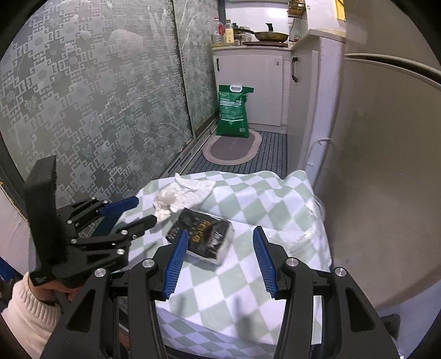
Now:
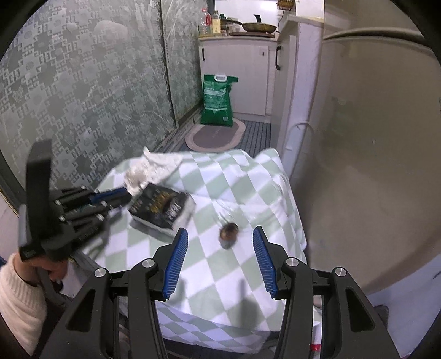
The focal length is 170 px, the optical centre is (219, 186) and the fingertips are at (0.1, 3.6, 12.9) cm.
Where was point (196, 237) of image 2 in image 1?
[237, 264]
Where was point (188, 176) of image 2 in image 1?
[224, 202]
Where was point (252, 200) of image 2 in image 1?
[288, 226]
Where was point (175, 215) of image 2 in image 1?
[216, 244]
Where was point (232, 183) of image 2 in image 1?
[269, 209]
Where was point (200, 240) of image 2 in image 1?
[240, 266]
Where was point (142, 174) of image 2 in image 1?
[171, 197]
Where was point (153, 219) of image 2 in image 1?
[197, 249]
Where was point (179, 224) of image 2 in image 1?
[221, 253]
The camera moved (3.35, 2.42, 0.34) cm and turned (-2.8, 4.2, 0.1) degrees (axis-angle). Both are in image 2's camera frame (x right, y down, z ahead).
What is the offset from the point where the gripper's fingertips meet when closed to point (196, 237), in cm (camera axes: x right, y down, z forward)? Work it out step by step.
Match in image 1: (237, 264)
Lens distortion: too large to triangulate
Depth by eye ≈ 18.4 cm
Right of the camera ≈ -2.7 cm
Down from the camera ≈ 5.8 cm
Offset = (right, down, depth) - fingertips = (-2.7, 5.8, 18.4) - (0.1, 3.6, 12.9) = (-2.8, 2.2, 5.5) cm
Would the fingertips close on that exact spot? no
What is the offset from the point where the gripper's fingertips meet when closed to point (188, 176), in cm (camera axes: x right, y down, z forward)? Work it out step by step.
Match in image 1: (224, 202)
Lens distortion: small
Corrected for the turn = (224, 202) rotated by (2.8, -4.2, -0.1) degrees = (212, 194)
Parallax in x = 212 - 188 = 24 px
Pixels from centre = 212 - 219 = -7 px
Depth = (focal length · move right - pixels from centre · move ahead) / parallax = (170 · 3.35 - (-7) · 0.34) / 24 = (569.5 - (-2.38)) / 24 = 571.88 / 24 = 23.8 cm
Right of the camera = (x - centre x) · depth / focal length = (188 - 219) · 23.8 / 170 = -4.3 cm
Down from the camera = (y - centre y) · depth / focal length = (176 - 186) · 23.8 / 170 = -1.4 cm
Offset = (right, down, depth) - fingertips = (-4.3, -1.4, 23.8) - (0.1, 3.6, 12.9) = (-4.4, -5.0, 10.9) cm
Would the fingertips close on that exact spot? no
